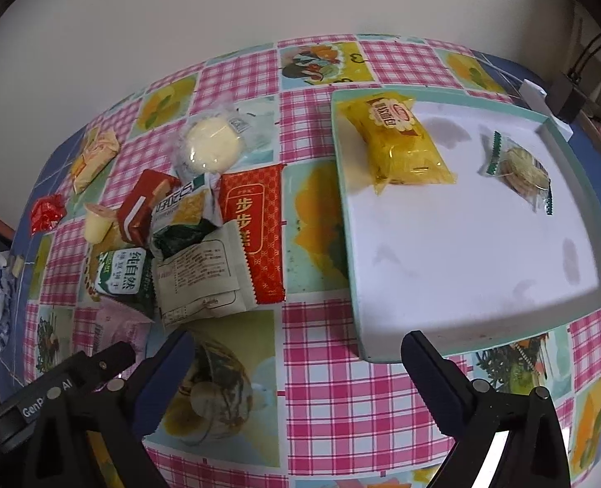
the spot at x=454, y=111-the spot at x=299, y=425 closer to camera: The spot at x=299, y=425.
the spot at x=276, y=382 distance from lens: 148 millimetres.
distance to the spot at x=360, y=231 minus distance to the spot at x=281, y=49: -128 millimetres.
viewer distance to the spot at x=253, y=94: 279 millimetres.
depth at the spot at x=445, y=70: 263 millimetres.
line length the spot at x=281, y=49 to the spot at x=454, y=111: 266 millimetres.
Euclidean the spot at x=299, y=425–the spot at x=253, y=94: 345 millimetres.
